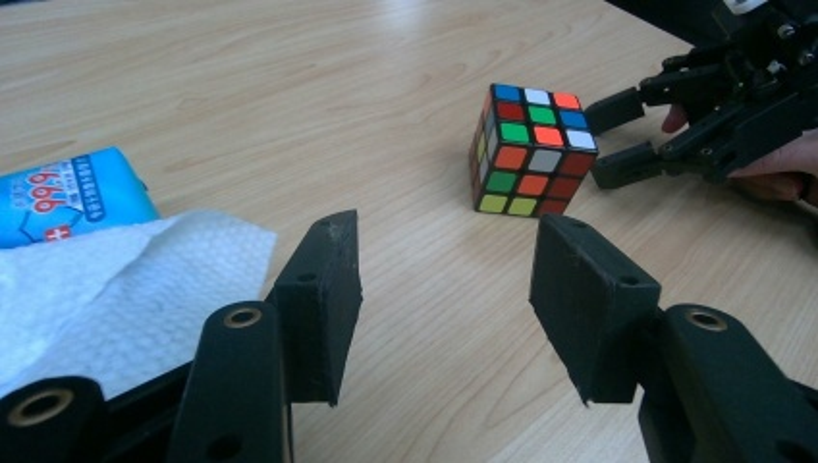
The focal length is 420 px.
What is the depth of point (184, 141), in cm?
26.9
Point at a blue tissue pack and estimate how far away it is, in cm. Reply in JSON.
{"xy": [80, 195], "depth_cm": 14.9}
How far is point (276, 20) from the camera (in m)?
0.383
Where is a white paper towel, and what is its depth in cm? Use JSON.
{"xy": [112, 294], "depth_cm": 11.7}
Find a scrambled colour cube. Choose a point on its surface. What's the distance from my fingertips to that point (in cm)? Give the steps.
Where the fingertips would meet: pixel (447, 256), depth ≈ 11.2 cm
Scrambled colour cube: pixel (533, 153), depth ≈ 22.4 cm
Forward = object depth - fingertip depth = 22.4 - 11.2 = 11.2 cm
Right of the fingertips ≈ 5.7 cm
Down from the fingertips ≈ -4.9 cm
Distance = √(forward² + right² + down²) = √(11.2² + 5.7² + (-4.9)²) = 13.5 cm
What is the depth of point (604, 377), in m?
0.077
